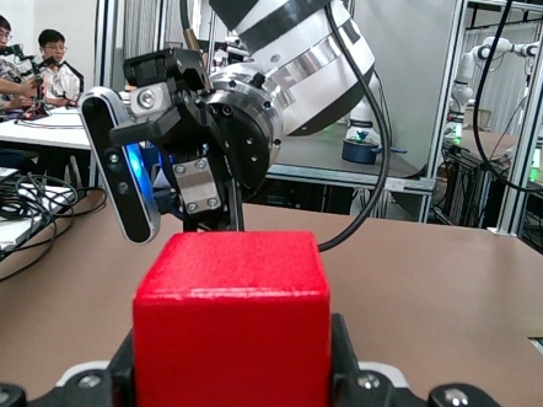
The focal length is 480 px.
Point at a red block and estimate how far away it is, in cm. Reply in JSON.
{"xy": [232, 336], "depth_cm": 11.7}
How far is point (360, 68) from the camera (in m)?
0.433
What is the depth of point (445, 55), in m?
2.148
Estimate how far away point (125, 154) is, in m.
0.383
